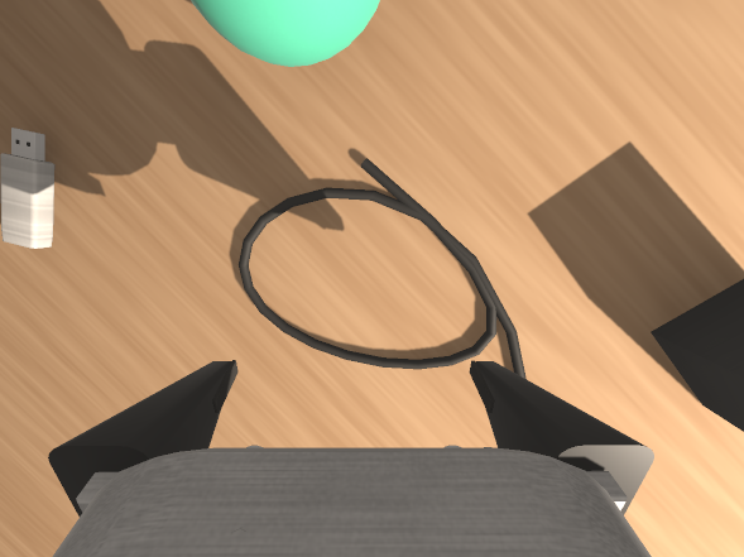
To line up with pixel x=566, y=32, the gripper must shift right.
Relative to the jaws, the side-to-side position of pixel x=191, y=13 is 7 centimeters to the left.
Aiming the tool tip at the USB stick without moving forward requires 15 centimeters to the left and 4 centimeters up.
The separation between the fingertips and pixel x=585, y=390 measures 11 centimeters.
